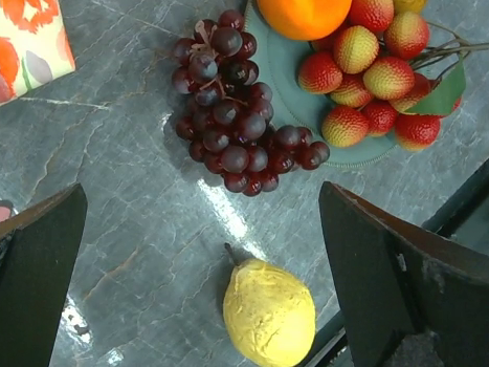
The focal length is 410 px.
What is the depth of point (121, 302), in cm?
33.3
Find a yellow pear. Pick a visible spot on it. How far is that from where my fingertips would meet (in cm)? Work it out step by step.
Where the fingertips would meet: pixel (201, 193), depth ~ 14.9 cm
Yellow pear: pixel (268, 305), depth ~ 31.6 cm
Forward = object depth - fingertip depth = 31.6 - 14.9 = 16.7 cm
Right of the fingertips ~ 5.0 cm
Down from the fingertips ~ 10.8 cm
Straight-line distance = sqrt(forward**2 + right**2 + down**2) = sqrt(16.7**2 + 5.0**2 + 10.8**2) = 20.5 cm
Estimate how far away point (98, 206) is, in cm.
32.6
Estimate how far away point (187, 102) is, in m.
0.334
